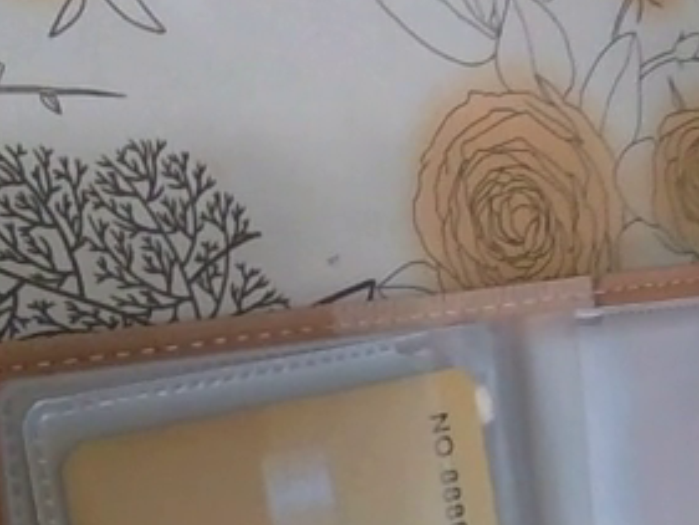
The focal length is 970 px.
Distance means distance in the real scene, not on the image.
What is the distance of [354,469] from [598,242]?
0.062 m

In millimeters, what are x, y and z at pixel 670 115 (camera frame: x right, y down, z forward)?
(53, -24, 168)

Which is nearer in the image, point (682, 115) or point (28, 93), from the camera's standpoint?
point (28, 93)

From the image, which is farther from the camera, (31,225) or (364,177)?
(364,177)

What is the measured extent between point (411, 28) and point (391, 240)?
0.101ft

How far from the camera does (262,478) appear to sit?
108 mm

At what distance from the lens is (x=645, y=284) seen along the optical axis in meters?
0.147

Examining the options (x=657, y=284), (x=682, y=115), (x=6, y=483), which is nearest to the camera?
(x=6, y=483)

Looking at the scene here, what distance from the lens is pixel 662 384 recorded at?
145mm

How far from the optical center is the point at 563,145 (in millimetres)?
155

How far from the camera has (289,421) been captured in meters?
0.112

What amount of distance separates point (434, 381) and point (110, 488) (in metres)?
0.044

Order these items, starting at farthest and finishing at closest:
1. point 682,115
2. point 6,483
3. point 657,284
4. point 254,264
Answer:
point 682,115 → point 657,284 → point 254,264 → point 6,483

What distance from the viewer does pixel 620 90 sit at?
163 millimetres

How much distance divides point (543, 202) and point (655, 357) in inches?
1.12

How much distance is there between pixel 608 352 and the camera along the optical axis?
0.460 ft

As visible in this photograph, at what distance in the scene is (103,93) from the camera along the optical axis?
11.8 centimetres

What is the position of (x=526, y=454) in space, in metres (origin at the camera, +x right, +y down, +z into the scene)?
(0.024, 0.026, 0.131)

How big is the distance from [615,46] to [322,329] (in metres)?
0.074

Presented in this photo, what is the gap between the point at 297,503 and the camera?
4.32 inches

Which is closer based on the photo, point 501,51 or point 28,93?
point 28,93

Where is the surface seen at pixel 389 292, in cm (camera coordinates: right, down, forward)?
(0.5, 0.4, 13.4)
